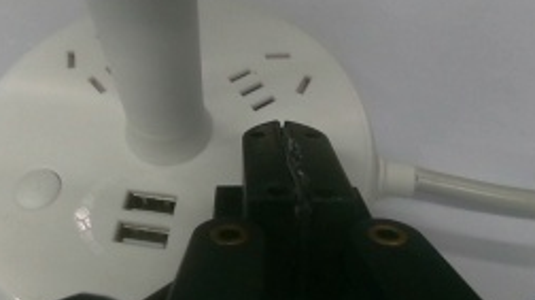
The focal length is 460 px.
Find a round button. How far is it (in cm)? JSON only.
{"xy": [37, 190], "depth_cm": 12.3}
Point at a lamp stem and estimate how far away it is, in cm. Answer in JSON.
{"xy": [136, 11], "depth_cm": 8.7}
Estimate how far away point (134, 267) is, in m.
0.111
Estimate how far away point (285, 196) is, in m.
0.080
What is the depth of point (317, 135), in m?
0.109
